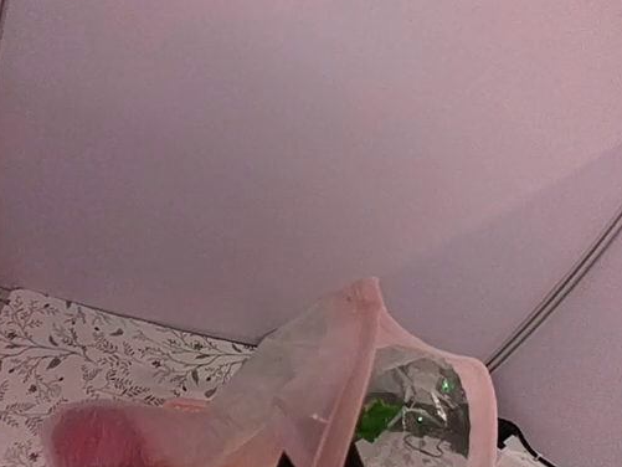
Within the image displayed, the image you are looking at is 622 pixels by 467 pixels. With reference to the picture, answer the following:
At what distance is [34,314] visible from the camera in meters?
0.629

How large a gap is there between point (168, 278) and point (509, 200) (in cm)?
61.7

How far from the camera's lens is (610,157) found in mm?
683

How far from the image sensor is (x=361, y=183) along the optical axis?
0.634 meters

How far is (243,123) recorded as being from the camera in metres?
0.546

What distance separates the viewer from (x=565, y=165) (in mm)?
678

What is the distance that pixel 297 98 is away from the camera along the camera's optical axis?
534 mm

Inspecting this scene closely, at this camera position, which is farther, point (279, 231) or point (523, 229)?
point (523, 229)

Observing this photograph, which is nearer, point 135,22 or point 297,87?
point 135,22

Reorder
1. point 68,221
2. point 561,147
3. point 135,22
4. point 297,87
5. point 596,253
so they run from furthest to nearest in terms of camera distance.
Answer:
point 596,253 > point 561,147 > point 68,221 > point 297,87 > point 135,22

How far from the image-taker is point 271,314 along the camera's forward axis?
2.576 ft

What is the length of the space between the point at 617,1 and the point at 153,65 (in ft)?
2.330

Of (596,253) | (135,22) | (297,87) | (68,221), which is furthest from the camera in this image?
(596,253)

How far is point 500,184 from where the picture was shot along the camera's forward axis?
2.232 ft

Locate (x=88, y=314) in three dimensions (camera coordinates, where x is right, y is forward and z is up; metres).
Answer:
(-0.403, 0.690, -0.151)

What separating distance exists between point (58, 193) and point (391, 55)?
518mm

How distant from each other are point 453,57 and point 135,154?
46.0 cm

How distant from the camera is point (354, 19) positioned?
1.567 feet

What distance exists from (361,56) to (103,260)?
512 mm

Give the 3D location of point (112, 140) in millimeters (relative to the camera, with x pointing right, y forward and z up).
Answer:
(-272, 526, 124)

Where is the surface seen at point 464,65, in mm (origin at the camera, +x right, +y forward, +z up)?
(216, 534, 235)

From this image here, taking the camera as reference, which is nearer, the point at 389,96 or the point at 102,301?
the point at 389,96

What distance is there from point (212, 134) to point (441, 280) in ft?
1.699
